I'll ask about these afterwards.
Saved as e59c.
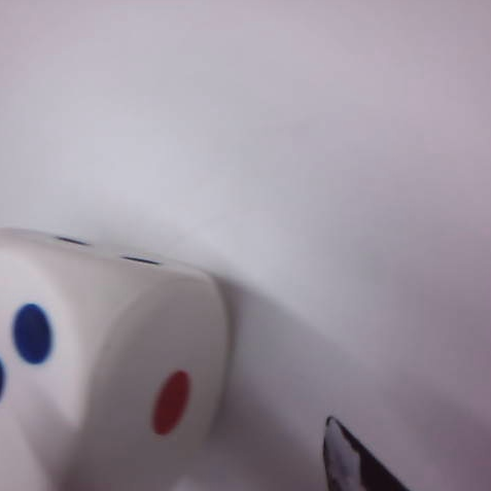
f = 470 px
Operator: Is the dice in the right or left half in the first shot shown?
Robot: left
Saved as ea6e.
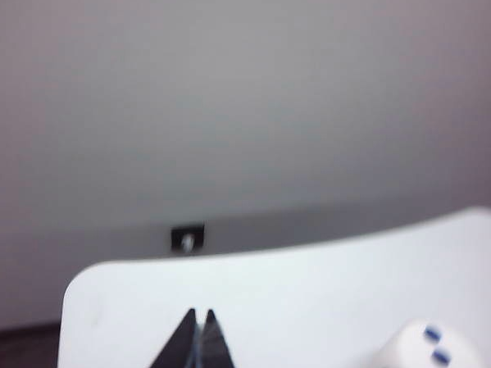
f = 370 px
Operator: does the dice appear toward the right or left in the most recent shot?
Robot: right
